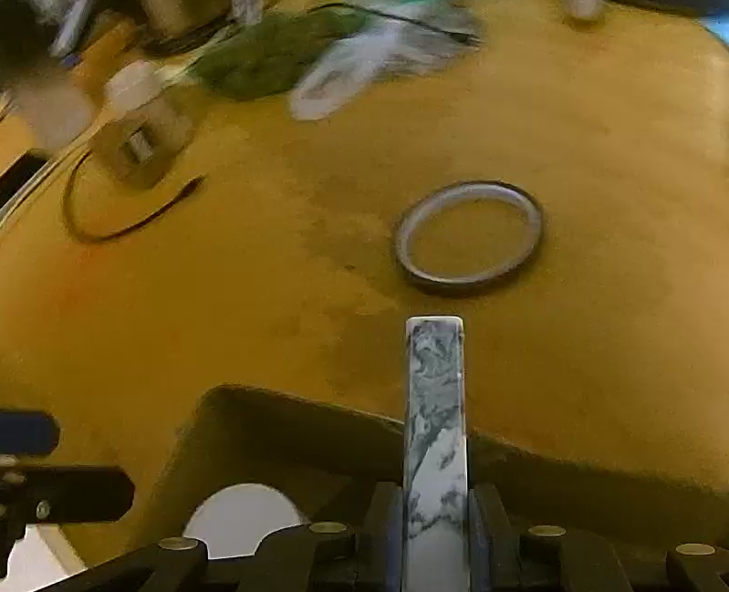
Tell which is farther away: the spot at pixel 293,57 or the spot at pixel 122,456. Tell me briefly.
Answer: The spot at pixel 293,57, I'd say.
Camera distance of the spot at pixel 321,293 in centimeters? A rough figure will do. Tell me briefly.
Answer: Somewhere near 41 cm.
In this photo, does the spot at pixel 161,523 lie less than 57 cm from the point the shot was taken from?
Answer: yep
How much distance separates the camera from the spot at pixel 442,148 in centimeters? A rough figure will do. Tell me briefly.
Answer: That's 47 cm.
What's the distance from my viewpoint to the spot at pixel 580,338 in centimeters? A rough figure will do. Tell me briefly.
Answer: Depth: 34 cm.
Guess how far the spot at pixel 598,187 is from the lens. In centimeters, please. A rough figure will do. Tell me briefly.
Answer: Around 40 cm.
